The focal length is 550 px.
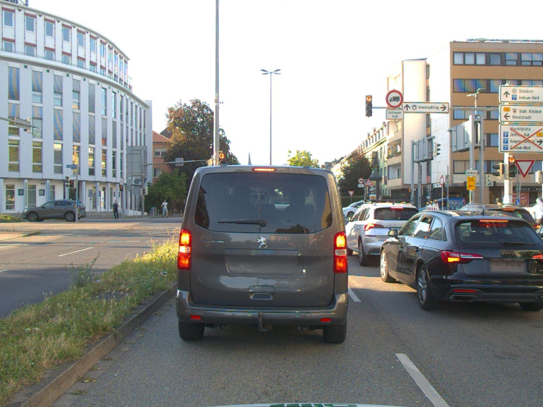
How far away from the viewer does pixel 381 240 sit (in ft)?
43.0

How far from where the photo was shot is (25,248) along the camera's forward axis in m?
19.5

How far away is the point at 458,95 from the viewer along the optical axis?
59218mm

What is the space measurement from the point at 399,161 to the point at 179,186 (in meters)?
32.0

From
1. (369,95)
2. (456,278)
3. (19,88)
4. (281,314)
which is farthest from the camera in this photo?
(19,88)

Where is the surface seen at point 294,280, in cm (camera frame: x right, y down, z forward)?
(23, 74, 550)

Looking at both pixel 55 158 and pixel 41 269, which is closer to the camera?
pixel 41 269

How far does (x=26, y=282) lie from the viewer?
1077 cm

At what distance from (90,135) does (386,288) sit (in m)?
61.2

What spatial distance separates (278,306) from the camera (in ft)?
18.0

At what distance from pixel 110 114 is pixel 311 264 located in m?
68.0

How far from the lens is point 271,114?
184 feet

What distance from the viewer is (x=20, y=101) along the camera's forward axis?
191 ft

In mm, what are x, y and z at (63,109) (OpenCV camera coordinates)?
(-23310, -10103, 62023)

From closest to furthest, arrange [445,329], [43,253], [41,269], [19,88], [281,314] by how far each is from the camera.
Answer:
1. [281,314]
2. [445,329]
3. [41,269]
4. [43,253]
5. [19,88]

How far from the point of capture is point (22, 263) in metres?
14.4

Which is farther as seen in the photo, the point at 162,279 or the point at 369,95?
the point at 369,95

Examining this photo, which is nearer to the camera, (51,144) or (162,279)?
(162,279)

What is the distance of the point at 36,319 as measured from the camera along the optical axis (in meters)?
6.26

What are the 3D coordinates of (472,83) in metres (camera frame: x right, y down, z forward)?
(22.10, -12.57, 59.53)

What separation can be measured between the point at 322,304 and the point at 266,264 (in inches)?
27.0

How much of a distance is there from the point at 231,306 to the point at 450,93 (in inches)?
2305

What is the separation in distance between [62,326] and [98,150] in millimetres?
64329
